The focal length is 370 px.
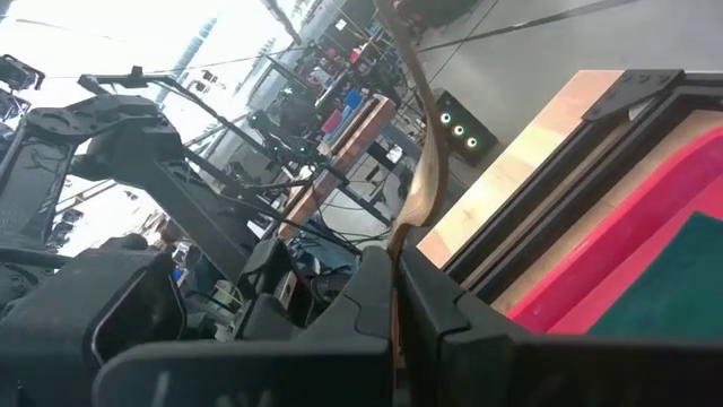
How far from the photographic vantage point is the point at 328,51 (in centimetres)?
370.5

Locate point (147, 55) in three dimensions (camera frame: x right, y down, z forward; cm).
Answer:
(-193.0, -134.3, 332.7)

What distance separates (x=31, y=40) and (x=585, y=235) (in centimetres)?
384.7

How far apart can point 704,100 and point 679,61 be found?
185.6 centimetres

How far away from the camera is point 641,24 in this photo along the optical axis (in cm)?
199.8

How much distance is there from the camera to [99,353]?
0.440ft

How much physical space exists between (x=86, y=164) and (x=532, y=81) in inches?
106.03

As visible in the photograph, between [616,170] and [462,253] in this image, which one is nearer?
[616,170]

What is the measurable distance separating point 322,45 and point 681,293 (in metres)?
3.872

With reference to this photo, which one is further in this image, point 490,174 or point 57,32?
point 57,32

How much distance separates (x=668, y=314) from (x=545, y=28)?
3.231 m

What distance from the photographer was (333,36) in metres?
3.817

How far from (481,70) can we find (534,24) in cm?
53.4

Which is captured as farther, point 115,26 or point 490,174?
point 115,26

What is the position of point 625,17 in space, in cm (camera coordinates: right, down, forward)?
(158.5, -109.5, 214.5)

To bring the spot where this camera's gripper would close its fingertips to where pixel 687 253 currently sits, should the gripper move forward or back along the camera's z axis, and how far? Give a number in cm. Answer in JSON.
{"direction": "forward", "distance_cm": 11.9}

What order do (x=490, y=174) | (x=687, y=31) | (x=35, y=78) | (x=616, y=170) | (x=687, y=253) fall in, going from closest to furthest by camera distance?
(x=687, y=253)
(x=616, y=170)
(x=490, y=174)
(x=687, y=31)
(x=35, y=78)

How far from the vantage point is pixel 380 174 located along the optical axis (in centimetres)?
297.6

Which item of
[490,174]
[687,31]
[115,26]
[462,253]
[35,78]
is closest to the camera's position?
[462,253]

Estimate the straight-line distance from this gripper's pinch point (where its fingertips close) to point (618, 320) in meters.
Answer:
0.219

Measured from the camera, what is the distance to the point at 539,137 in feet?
1.489

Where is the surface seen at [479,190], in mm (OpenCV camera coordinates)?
(163, -16, 492)

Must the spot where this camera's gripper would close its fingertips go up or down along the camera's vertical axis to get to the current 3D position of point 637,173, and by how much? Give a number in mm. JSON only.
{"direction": "up", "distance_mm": 44}

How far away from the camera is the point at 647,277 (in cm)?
24.1

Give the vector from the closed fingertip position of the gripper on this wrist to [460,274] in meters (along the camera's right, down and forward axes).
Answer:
(0.103, 0.061, 0.298)

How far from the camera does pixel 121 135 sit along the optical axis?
0.346 metres

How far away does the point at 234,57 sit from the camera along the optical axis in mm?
3558
